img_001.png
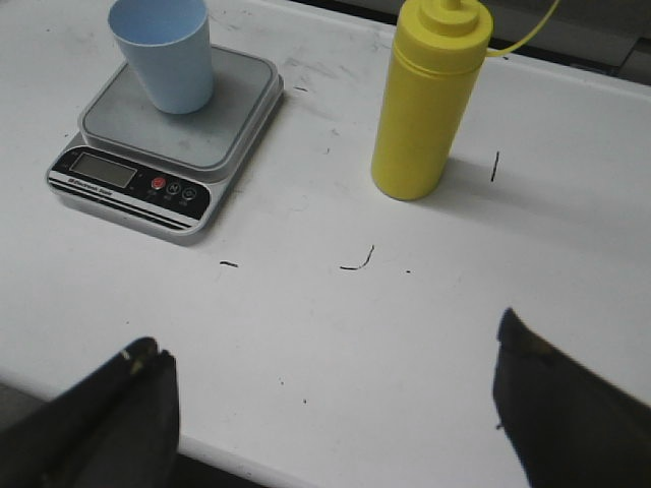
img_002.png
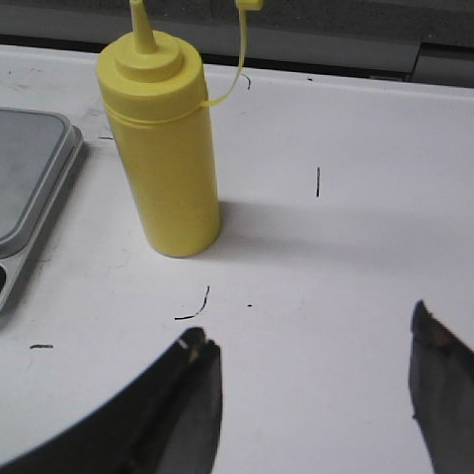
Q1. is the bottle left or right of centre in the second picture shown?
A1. left

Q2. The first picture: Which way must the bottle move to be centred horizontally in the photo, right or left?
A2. left

